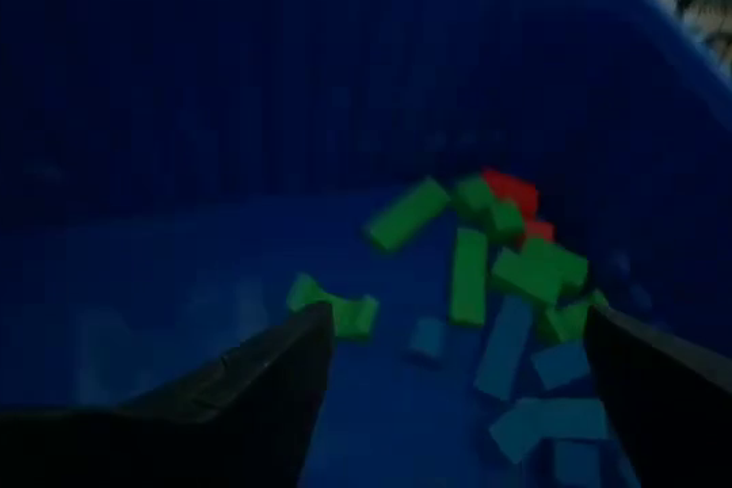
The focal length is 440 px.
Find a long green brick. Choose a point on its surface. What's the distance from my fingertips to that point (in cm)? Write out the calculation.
Where the fingertips would meet: at (458, 320), depth ≈ 10.9 cm
Long green brick: at (420, 205), depth ≈ 40.0 cm
Ahead = object depth - fingertip depth = 40.0 - 10.9 = 29.1 cm
Right of the fingertips ≈ -0.6 cm
Down from the fingertips ≈ -5.5 cm
Total distance = √(ahead² + right² + down²) = √(29.1² + (-0.6)² + (-5.5)²) = 29.6 cm
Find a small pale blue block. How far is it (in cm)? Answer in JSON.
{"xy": [574, 461], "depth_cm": 30.6}
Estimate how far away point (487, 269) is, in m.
0.387
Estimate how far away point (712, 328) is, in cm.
28.9
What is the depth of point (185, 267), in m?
0.332
